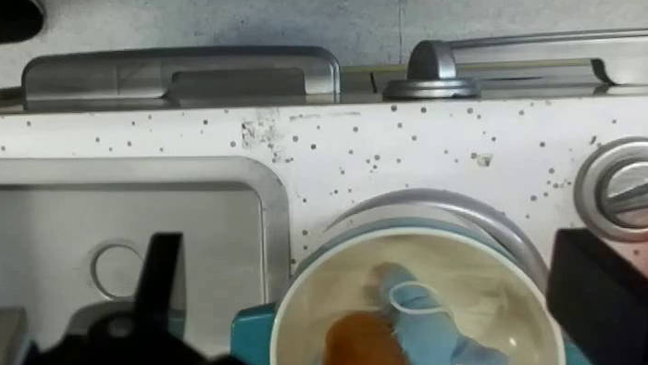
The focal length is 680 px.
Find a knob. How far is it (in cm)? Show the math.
Location: (633, 187)
Endpoints: (635, 138), (635, 241)
Size in the image = 241 - 138 = 103 px
Physical size ≈ 5.1 cm
Distance = focal length × physical size / size in the image = 680 × 5.1 / 103 = 33.7 cm
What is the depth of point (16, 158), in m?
0.399
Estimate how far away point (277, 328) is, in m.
0.308
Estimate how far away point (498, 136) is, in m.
0.347
